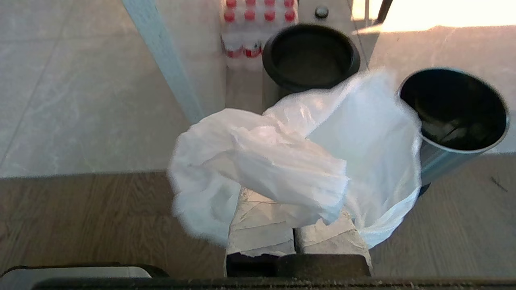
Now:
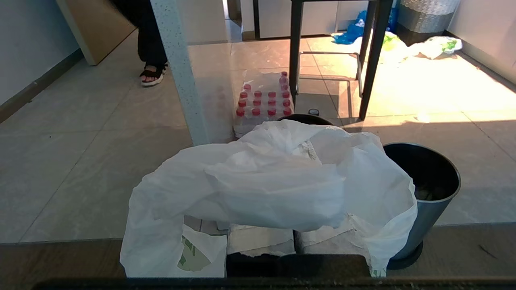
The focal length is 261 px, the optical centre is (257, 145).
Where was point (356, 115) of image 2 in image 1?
[374, 16]
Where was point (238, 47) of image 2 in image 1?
out of view
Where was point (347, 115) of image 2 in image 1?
[363, 15]
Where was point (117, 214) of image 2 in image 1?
[96, 146]
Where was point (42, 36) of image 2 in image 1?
out of view
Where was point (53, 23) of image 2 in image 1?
out of view
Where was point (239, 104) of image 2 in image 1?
[227, 4]
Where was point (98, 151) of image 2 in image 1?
[62, 67]
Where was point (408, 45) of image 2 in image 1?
out of view
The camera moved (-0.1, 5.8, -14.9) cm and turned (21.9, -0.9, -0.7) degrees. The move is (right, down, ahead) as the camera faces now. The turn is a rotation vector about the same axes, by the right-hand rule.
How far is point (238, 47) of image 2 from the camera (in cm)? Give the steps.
Same point in image 1: out of view, so can't triangulate
Depth by eye ≈ 208.2 cm
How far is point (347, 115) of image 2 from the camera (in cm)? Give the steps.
Same point in image 1: (363, 15)
Lens distortion: small
With the camera's turn undone = (363, 15) rotated by (-21.9, 0.9, 0.7) degrees = (358, 125)
Shift in x = 358 - 347 = 11 px
Pixels from centre = 358 - 257 = 101 px
Depth = (focal length * move right - pixels from centre * move ahead) / shift = (261 * (-0.1) - 101 * (-14.9)) / 11 = (-26.1 - (-1504.9)) / 11 = 1478.8 / 11 = 134.4 cm
